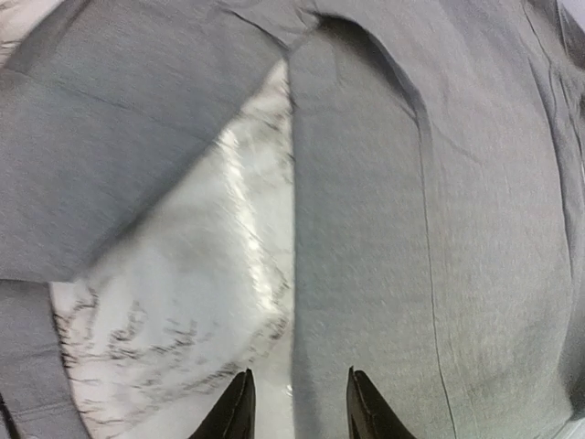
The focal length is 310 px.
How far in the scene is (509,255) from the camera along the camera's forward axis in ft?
0.637

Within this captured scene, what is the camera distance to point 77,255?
0.443 feet

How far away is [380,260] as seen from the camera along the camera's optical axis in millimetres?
170

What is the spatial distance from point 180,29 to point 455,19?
24.6cm

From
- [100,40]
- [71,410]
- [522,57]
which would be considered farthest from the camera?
[522,57]

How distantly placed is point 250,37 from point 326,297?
0.167 metres

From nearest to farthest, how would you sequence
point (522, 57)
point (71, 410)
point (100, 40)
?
point (71, 410) < point (100, 40) < point (522, 57)

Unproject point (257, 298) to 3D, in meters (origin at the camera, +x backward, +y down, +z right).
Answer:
(-0.153, 0.037, -0.021)

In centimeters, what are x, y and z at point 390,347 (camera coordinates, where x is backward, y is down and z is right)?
(-16.4, 7.0, 5.4)

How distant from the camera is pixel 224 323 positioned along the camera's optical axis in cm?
14.8

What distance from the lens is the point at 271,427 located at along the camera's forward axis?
0.144 meters

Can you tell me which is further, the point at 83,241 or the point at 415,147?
the point at 415,147

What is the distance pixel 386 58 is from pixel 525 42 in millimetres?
237

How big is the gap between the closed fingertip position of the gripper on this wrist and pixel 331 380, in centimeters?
7.2

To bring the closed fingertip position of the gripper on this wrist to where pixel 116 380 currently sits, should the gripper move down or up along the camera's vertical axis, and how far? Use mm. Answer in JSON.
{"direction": "down", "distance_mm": 29}

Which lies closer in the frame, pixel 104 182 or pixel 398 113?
pixel 104 182

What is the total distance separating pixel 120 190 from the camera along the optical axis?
0.476 feet

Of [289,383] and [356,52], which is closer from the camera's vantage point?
[289,383]

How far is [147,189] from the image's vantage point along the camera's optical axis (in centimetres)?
14.8

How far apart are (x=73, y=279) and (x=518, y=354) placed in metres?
0.307

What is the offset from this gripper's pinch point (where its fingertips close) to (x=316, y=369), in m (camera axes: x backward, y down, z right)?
(-0.061, 0.025, 0.009)

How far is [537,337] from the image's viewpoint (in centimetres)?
19.3

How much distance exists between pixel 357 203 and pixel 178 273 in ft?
0.341

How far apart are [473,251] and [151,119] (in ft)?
0.715

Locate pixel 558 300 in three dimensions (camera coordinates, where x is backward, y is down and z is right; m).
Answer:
(-0.205, 0.068, 0.236)

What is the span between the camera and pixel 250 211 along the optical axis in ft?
0.520

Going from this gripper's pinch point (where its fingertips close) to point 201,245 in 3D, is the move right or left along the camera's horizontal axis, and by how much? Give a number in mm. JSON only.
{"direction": "left", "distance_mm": 50}
